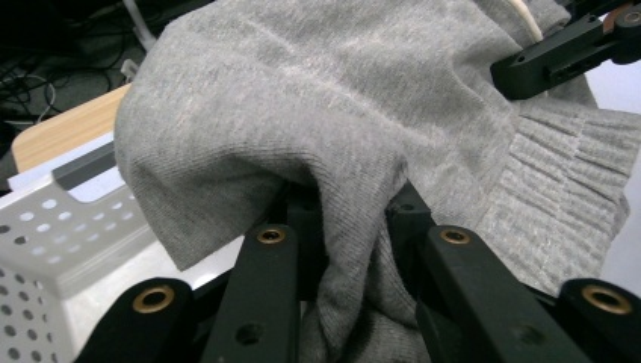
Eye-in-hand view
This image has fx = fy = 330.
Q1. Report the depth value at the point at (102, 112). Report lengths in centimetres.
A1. ~40.5 cm

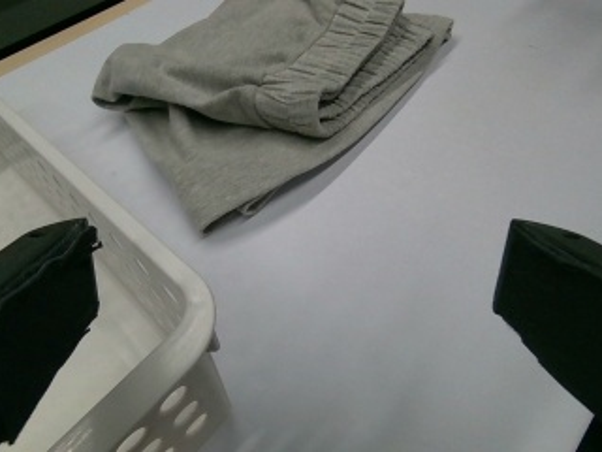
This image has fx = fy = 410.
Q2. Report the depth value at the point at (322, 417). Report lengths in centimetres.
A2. ~15.7 cm

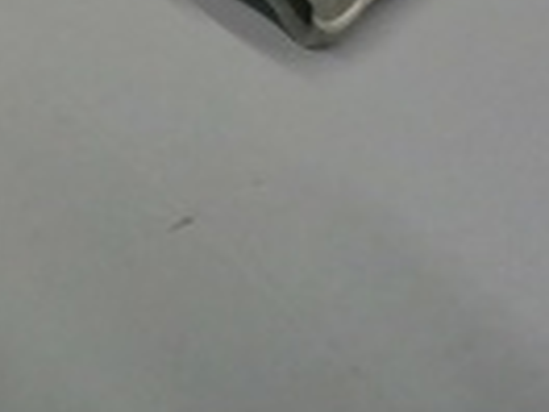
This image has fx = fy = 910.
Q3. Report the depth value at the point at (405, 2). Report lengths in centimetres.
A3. ~22.4 cm

